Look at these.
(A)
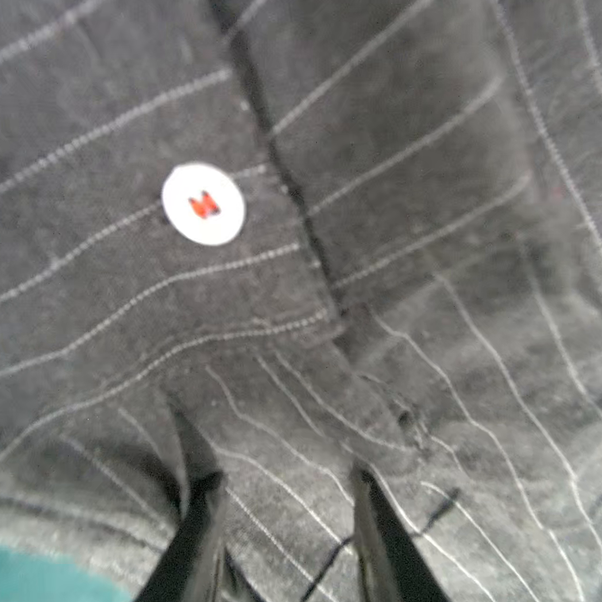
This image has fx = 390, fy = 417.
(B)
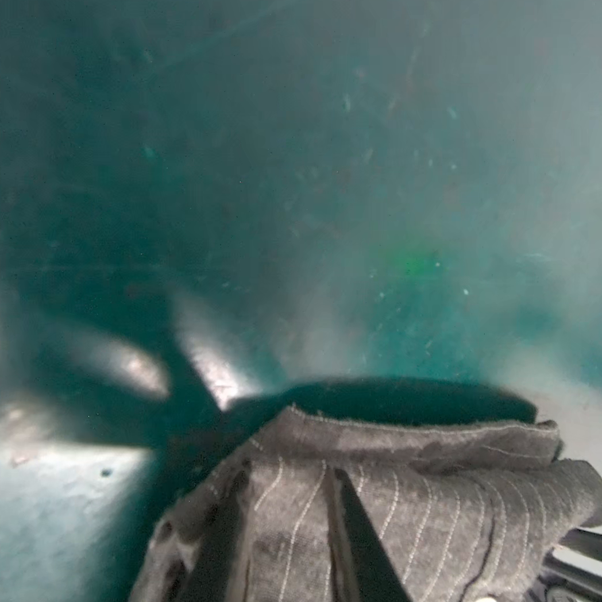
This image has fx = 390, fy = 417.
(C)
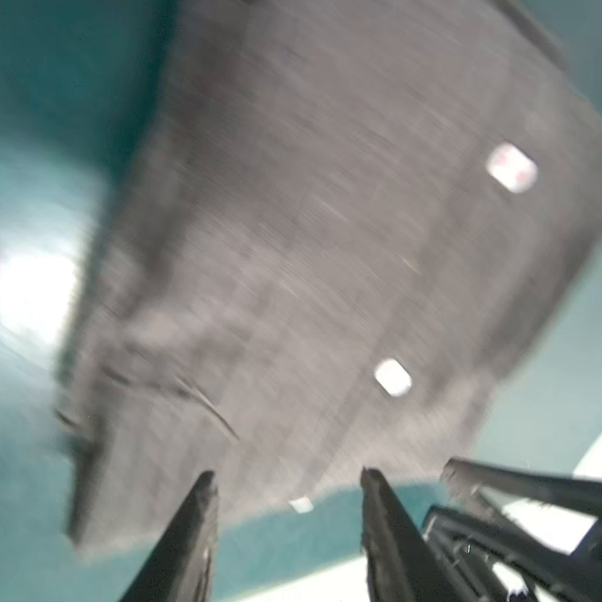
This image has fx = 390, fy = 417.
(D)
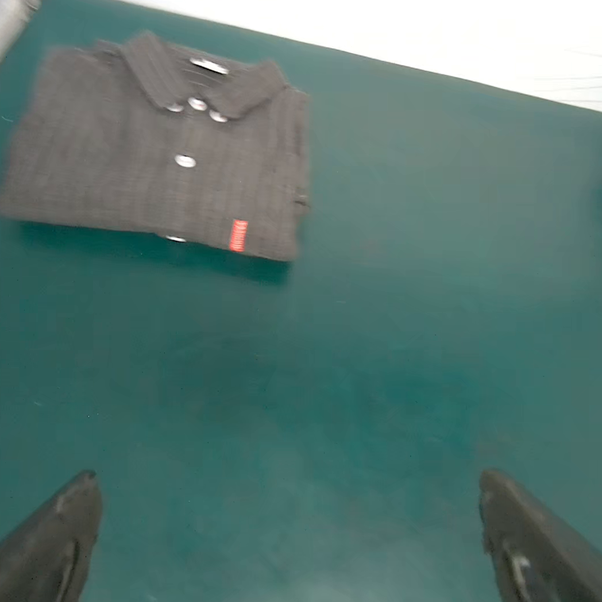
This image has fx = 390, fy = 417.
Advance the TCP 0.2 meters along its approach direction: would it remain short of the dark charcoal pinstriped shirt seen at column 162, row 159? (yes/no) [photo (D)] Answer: yes
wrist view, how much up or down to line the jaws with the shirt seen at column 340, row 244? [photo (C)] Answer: Viewed through the wrist-mounted camera, the shirt seen at column 340, row 244 is displaced vertically from the gripper's boresight by 0.035 meters up.
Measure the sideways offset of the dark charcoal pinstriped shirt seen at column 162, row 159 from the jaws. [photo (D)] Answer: Seen from the wrist camera, the dark charcoal pinstriped shirt seen at column 162, row 159 is offset from the fingertips by 0.104 meters to the left.
